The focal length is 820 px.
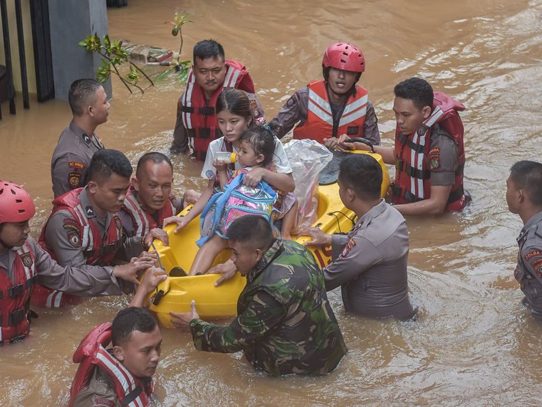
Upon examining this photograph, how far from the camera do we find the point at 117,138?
7.83m

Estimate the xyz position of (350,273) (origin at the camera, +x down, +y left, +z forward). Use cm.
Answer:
(41, -47, 488)

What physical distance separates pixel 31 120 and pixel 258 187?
367cm

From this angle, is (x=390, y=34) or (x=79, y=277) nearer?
(x=79, y=277)

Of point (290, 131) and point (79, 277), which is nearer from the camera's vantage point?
point (79, 277)

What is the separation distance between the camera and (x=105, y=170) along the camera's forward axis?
204 inches

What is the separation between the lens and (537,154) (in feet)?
24.8

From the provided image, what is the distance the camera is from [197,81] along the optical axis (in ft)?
23.3

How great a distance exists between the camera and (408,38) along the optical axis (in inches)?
412

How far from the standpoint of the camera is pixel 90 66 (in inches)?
330

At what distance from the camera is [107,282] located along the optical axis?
5.19m

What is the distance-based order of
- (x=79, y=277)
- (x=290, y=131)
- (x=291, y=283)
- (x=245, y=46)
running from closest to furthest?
(x=291, y=283) < (x=79, y=277) < (x=290, y=131) < (x=245, y=46)

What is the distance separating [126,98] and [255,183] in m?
3.88

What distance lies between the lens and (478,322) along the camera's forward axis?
17.2 ft

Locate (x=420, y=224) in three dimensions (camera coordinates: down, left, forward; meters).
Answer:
(0.17, -1.18, 6.53)

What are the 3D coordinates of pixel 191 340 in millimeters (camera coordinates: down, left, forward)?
(845, 488, 5057)

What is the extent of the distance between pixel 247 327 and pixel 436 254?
7.40 feet

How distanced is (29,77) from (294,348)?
17.8 feet

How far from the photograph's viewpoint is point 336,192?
6125 millimetres

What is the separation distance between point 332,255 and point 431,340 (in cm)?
90

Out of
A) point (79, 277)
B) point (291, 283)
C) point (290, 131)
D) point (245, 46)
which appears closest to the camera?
point (291, 283)

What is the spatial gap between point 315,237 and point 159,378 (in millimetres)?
1396
